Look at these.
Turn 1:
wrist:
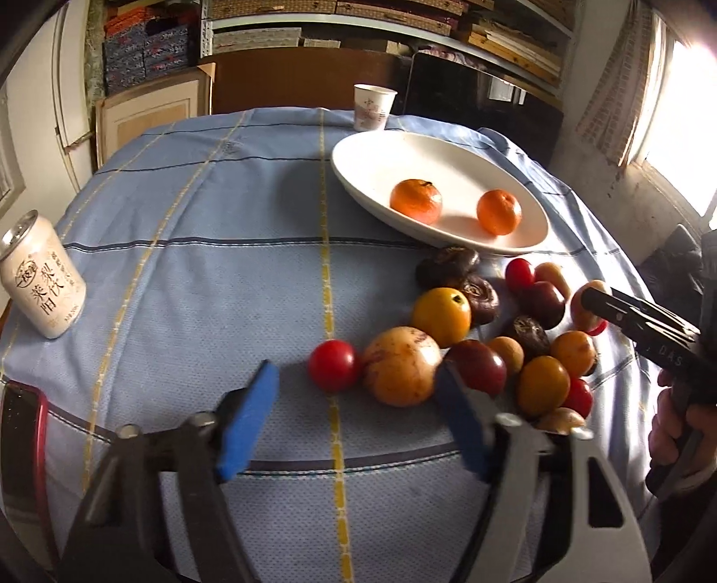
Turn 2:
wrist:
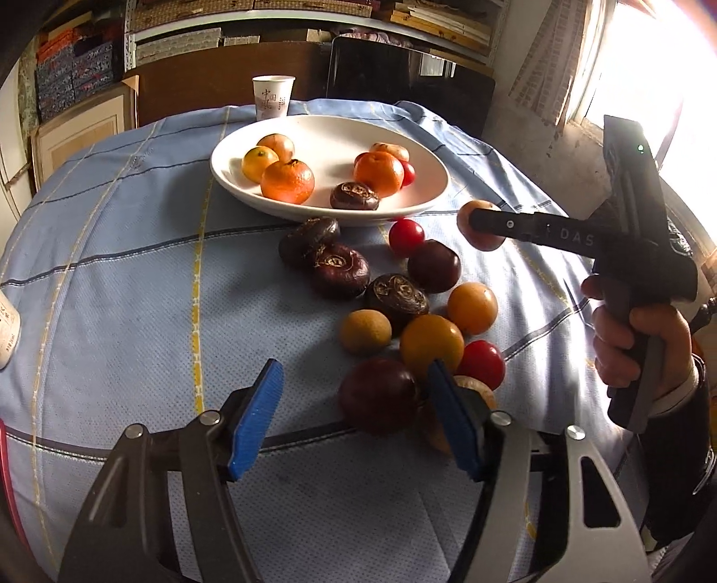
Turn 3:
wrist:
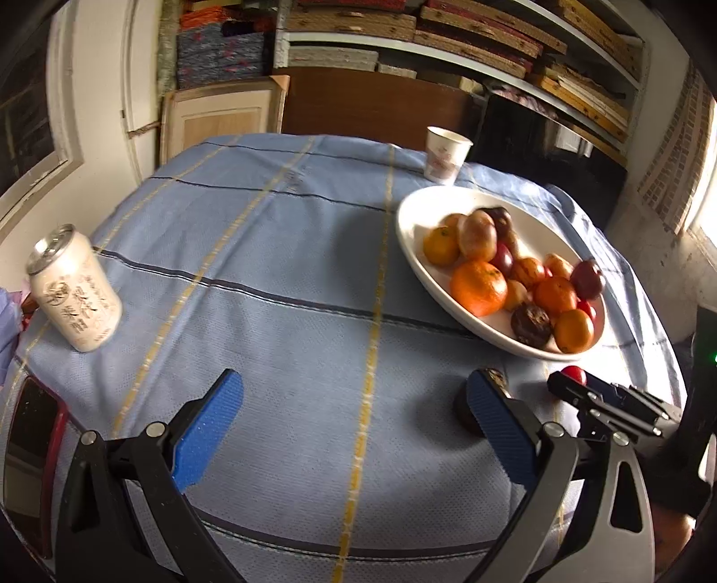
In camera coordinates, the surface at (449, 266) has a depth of twenty-four centimetres.
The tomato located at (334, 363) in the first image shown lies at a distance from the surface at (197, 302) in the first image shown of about eleven centimetres.
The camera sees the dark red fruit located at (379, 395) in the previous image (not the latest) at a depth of twelve centimetres.
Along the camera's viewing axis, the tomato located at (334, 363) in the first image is thirteen centimetres out.
